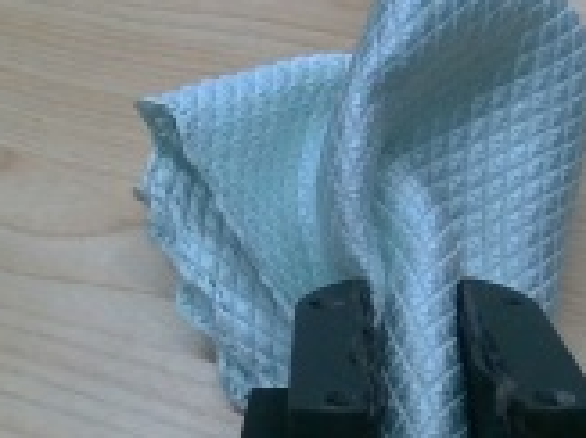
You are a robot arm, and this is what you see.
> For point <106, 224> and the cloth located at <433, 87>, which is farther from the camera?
Point <106, 224>
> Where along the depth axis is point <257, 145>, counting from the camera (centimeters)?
10.8 centimeters
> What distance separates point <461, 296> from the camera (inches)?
3.6 inches
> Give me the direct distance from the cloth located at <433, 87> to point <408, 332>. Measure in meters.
0.032 meters
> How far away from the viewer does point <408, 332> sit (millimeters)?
90 millimeters
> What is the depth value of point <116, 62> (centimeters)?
16.6 centimeters
